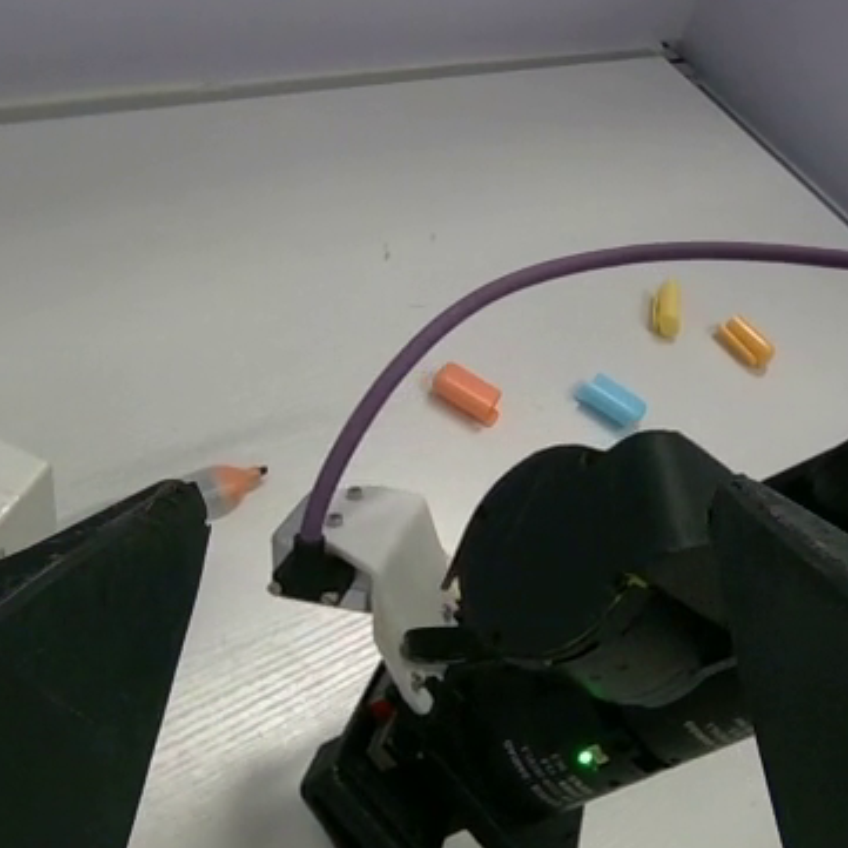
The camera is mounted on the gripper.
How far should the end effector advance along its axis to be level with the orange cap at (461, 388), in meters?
0.274 m.
